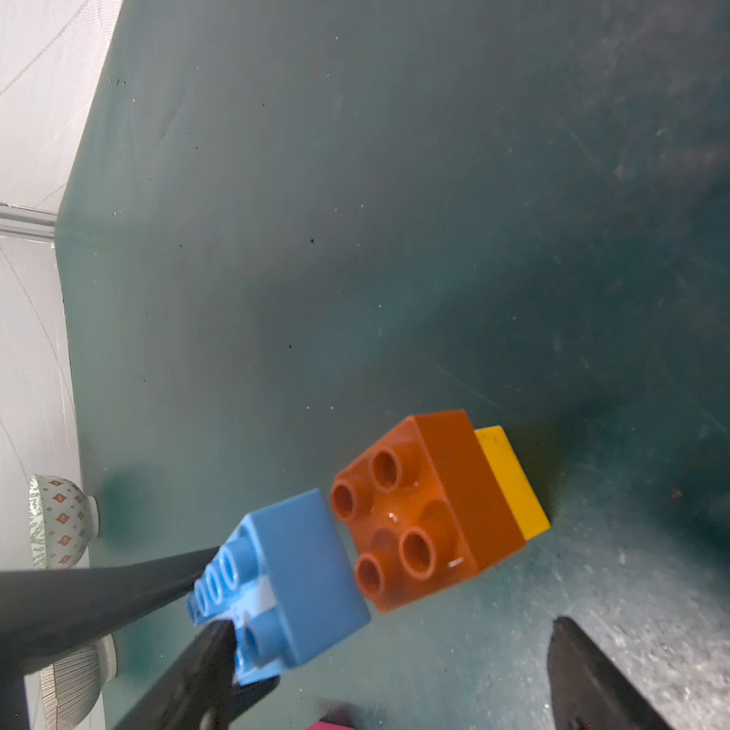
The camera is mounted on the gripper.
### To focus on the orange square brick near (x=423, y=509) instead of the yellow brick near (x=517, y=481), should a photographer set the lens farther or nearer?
nearer

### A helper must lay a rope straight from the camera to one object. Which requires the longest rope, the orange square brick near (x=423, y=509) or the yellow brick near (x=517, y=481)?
the yellow brick

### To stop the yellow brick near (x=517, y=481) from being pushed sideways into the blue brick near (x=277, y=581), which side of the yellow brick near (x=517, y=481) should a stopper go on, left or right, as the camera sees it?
left

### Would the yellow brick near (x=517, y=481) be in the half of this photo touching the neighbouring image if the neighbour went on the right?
yes

